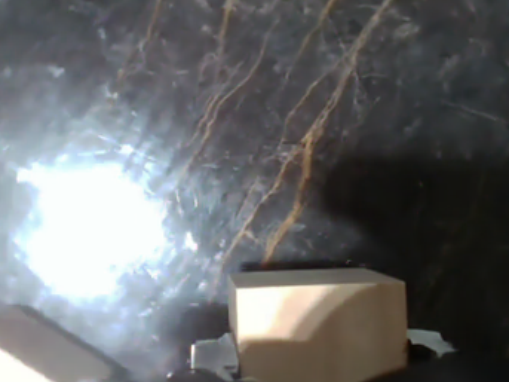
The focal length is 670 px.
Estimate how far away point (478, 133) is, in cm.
26.9
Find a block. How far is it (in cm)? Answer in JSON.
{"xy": [316, 320], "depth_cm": 18.2}
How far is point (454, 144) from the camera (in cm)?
26.9
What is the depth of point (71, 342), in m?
0.27
